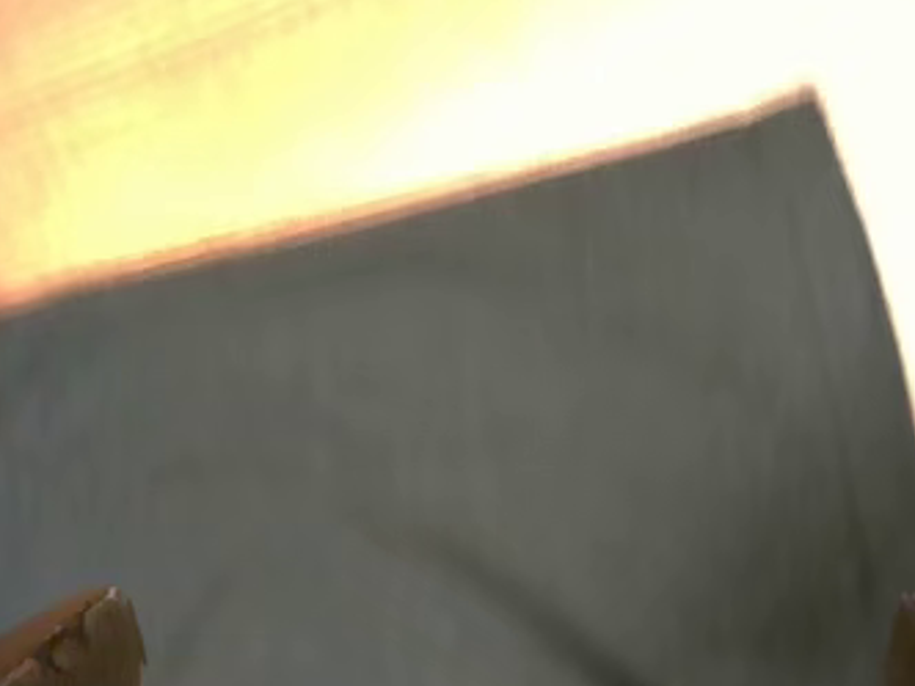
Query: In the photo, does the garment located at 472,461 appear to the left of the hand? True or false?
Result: true
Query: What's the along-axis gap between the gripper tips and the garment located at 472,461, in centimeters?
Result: approximately 19.5 cm
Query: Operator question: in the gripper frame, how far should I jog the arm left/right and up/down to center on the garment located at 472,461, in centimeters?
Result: 1.5 cm to the left, 11.0 cm down
